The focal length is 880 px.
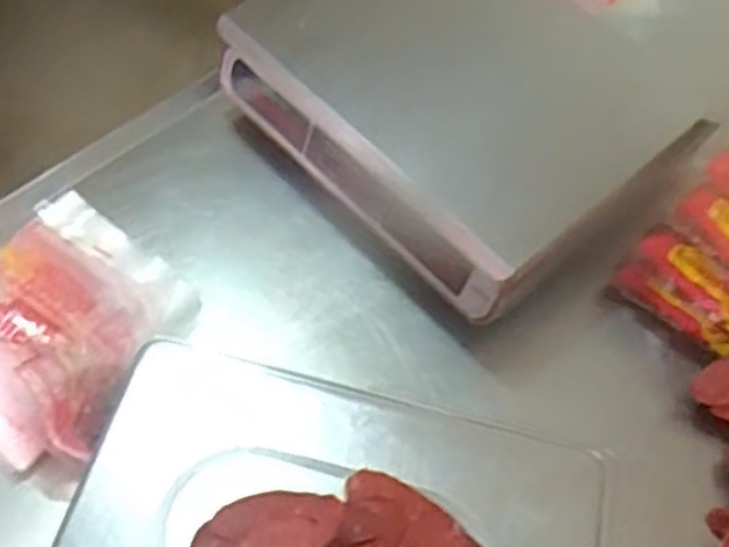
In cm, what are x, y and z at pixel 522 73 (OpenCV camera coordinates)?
(15.5, -19.7, 88.0)

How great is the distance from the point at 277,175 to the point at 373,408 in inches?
12.44

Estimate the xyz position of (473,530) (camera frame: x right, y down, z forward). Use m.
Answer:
(0.068, 0.161, 0.558)

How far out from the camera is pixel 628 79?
894 millimetres

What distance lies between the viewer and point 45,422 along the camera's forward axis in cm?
62.7

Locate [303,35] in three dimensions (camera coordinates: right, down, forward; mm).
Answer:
(-54, -210, 778)

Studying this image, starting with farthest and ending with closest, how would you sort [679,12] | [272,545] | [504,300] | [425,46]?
[679,12] > [425,46] > [504,300] > [272,545]

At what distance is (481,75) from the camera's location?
2.859ft

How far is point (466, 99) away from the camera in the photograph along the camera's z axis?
870 mm

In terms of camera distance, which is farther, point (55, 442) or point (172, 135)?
point (172, 135)

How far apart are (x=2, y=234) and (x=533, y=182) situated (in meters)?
0.502

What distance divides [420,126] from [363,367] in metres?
0.263

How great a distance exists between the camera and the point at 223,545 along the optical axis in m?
0.510

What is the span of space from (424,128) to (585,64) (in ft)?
0.589

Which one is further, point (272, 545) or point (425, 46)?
point (425, 46)

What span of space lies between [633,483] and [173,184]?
476mm

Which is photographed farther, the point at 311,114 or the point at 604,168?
the point at 604,168

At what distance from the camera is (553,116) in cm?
89.0

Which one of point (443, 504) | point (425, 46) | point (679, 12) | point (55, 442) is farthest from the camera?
point (679, 12)

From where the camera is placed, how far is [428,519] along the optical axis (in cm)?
55.3

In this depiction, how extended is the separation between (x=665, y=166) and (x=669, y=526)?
293 millimetres

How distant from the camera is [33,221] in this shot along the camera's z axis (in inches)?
29.41

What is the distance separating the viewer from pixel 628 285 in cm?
74.9
